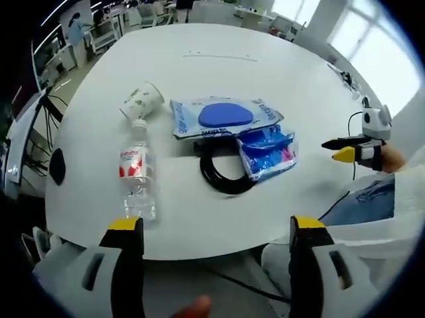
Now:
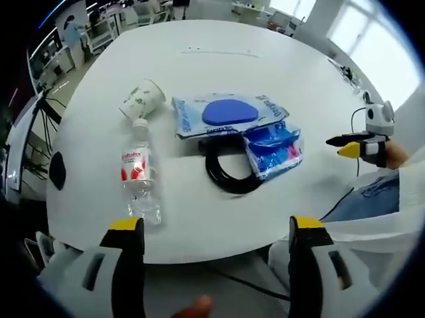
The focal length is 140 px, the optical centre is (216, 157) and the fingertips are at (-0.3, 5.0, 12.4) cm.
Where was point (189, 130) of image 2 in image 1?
[185, 132]
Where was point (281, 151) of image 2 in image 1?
[274, 153]
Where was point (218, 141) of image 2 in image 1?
[213, 142]
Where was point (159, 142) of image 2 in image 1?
[157, 142]
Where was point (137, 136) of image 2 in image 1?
[135, 135]
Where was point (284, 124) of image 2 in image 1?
[279, 127]
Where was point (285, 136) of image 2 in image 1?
[280, 139]
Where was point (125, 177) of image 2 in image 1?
[123, 174]
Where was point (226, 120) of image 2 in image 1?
[222, 122]
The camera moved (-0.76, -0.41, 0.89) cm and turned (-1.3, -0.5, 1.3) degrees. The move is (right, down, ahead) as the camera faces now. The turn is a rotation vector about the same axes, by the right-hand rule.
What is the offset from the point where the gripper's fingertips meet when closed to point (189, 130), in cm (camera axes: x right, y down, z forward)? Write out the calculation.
In image 1: (185, 132)
Lens distortion: small
Corrected for the turn = (185, 132) rotated by (1.3, 0.5, -1.3) degrees = (186, 129)
Parallax in x = 186 − 189 = -3 px, too small to triangulate
Depth by eye ≈ 21.7 cm
Right of the camera ≈ -4.4 cm
Down from the camera ≈ -4.2 cm
From the fingertips = (right, down, depth) − fingertips = (-4.4, -4.2, 21.7) − (-0.3, 5.0, 12.4) = (-4.1, -9.2, 9.3) cm
Between the fingers? no
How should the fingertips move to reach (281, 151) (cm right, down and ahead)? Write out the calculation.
In image 1: (274, 153)
Lens distortion: small
Corrected for the turn = (274, 153) rotated by (1.3, 0.5, -1.3) degrees = (275, 148)
Parallax in x = 275 − 281 = -6 px, too small to triangulate
Depth by eye ≈ 25.4 cm
Right of the camera ≈ 12.6 cm
Down from the camera ≈ -1.2 cm
From the fingertips = (right, down, depth) − fingertips = (12.6, -1.2, 25.4) − (-0.3, 5.0, 12.4) = (12.9, -6.2, 13.0) cm
Between the fingers? no
